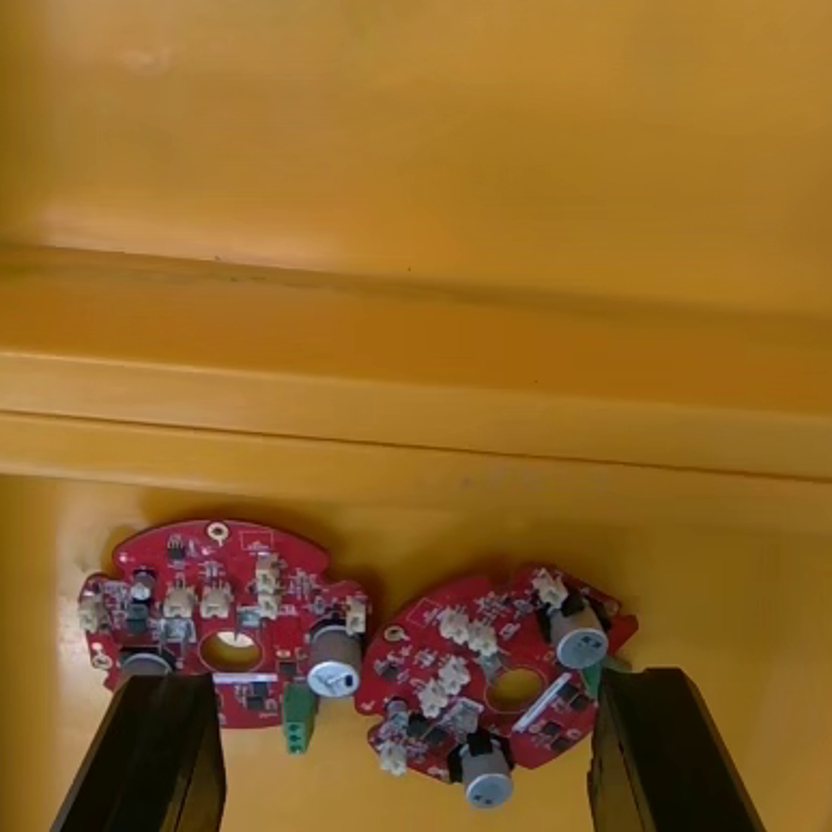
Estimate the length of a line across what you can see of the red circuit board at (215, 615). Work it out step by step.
Actual size ≈ 7.0 cm
Opposite edges: (93, 575), (307, 646)
Apparent size = √((307 − 93)² + (646 − 575)²) = 225 px
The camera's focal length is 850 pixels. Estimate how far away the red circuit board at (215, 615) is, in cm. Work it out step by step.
Distance = focal length × actual size / apparent size = 850 × 7.0 / 225 = 26.4 cm
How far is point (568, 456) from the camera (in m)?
0.190
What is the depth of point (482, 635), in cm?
26.1
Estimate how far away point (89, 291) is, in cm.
21.6
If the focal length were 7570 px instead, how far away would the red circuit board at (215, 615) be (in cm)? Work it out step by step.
Distance = focal length × actual size / apparent size = 7570 × 7.0 / 225 = 235.5 cm
